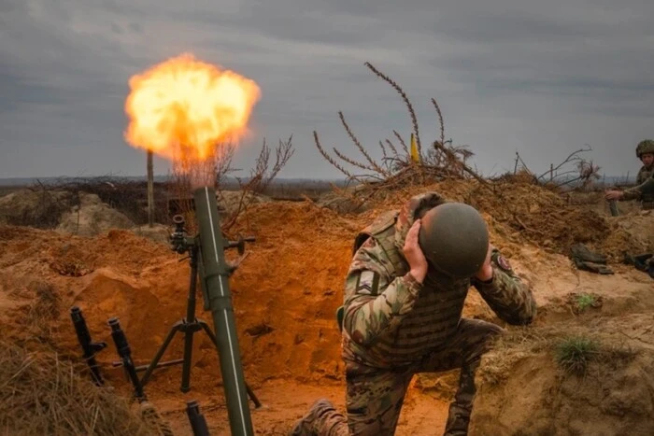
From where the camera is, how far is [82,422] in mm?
3346

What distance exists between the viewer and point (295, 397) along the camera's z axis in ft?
24.5

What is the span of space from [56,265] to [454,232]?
4.73 metres

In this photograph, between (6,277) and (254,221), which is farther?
(254,221)

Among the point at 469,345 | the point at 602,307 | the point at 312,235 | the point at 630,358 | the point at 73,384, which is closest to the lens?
the point at 73,384

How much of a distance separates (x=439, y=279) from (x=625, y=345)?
1035 millimetres

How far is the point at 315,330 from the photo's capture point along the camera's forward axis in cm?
793

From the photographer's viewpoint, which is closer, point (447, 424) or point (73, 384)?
point (73, 384)

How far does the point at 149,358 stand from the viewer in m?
7.59

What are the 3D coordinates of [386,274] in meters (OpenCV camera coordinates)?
(0.33, 0.32, 4.72)

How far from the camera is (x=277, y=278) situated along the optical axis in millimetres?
8031

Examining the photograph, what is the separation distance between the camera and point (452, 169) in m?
9.14

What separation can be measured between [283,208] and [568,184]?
12.0 feet

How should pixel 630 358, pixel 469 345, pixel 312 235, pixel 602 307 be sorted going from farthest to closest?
pixel 312 235 → pixel 602 307 → pixel 469 345 → pixel 630 358

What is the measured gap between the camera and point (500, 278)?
187 inches

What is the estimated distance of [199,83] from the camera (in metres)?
5.29

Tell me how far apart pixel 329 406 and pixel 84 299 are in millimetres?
2840

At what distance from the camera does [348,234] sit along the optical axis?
8.27 metres

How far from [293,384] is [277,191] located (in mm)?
32521

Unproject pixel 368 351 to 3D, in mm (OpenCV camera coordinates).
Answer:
(242, 779, 4891)

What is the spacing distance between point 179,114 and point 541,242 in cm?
443

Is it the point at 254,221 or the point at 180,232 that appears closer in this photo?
the point at 180,232

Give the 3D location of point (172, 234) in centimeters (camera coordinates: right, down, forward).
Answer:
(-92, 10, 497)
